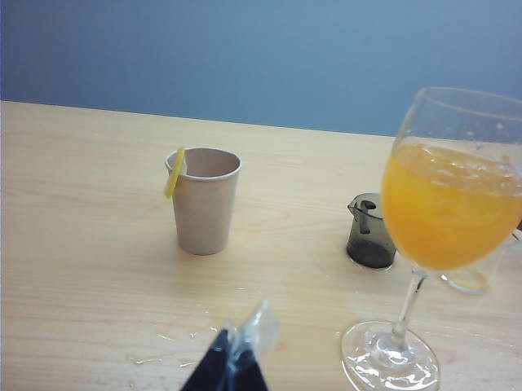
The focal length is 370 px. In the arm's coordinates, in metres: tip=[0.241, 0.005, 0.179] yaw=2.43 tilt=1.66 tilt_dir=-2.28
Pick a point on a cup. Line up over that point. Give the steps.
Cup: pixel (204, 195)
Where the gripper would land: below the image
Error right in the image: about -0.047 m
Error up in the image: about 0.240 m
Image right, in the arm's axes = (cos(yaw), sin(yaw)) = (cos(2.43), sin(2.43)) = (-0.757, 0.653)
Image up, in the arm's axes = (-sin(yaw), cos(yaw)) = (-0.653, -0.757)
Move = error right * image right + error up * image up = -0.047 * (-0.757, 0.653) + 0.240 * (-0.653, -0.757) = (-0.121, -0.212) m
New position = tip + move = (0.241, 0.005) + (-0.121, -0.212) = (0.120, -0.207) m
Length of the move = sqrt((-0.121)^2 + (-0.212)^2) = 0.244 m
Lined up before the move (within 0.02 m)? 0.244 >= 0.02, so no
